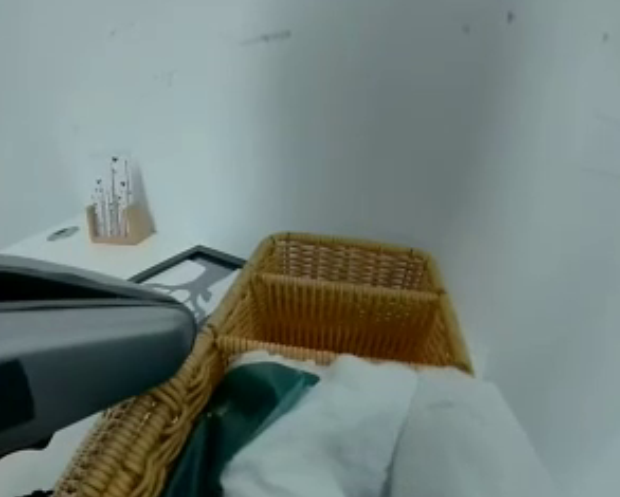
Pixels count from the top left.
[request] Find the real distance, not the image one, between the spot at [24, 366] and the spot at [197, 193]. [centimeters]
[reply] 37.6 centimetres.
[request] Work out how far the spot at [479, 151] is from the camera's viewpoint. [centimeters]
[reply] 22.6 centimetres.
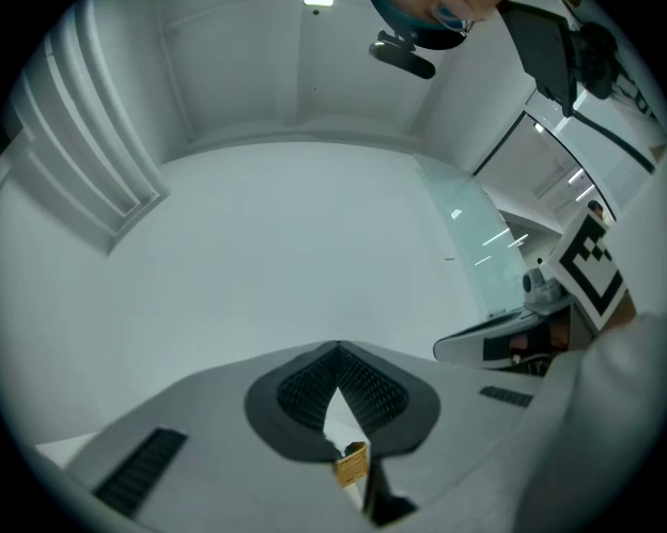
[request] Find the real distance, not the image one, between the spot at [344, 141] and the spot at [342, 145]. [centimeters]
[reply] 48.6 centimetres.
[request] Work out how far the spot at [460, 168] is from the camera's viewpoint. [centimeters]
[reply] 149.9 centimetres.
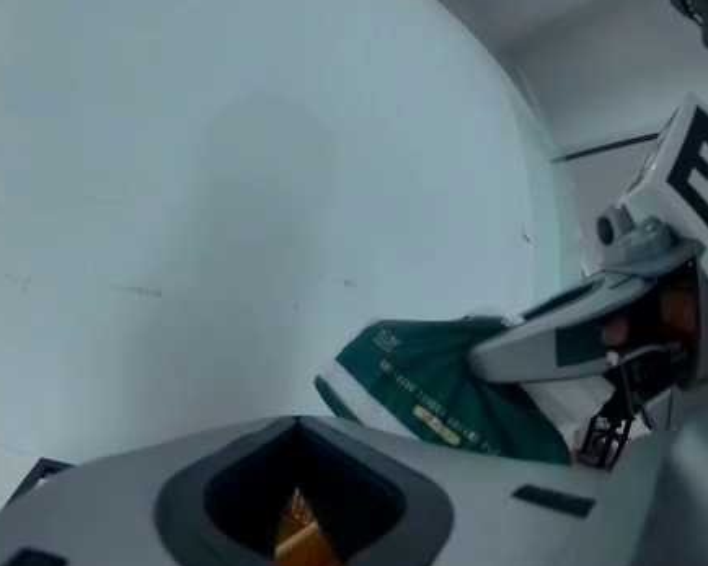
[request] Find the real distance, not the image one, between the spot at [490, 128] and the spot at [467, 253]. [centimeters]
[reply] 57.8 centimetres.
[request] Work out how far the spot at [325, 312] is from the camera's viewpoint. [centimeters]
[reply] 34.8 centimetres.
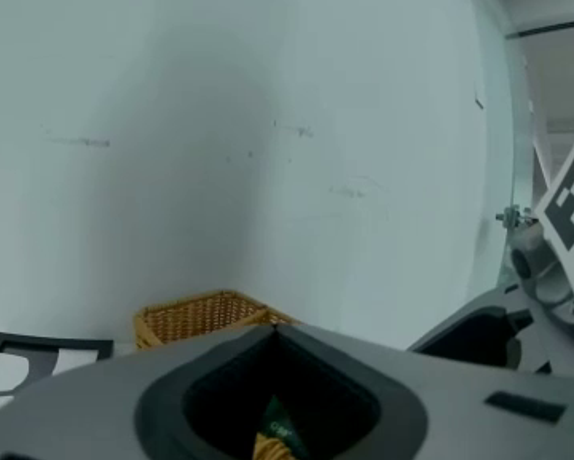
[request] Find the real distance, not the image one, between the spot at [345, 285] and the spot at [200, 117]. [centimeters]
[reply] 36.1 centimetres.
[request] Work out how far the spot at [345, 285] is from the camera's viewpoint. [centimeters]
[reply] 43.3 centimetres.
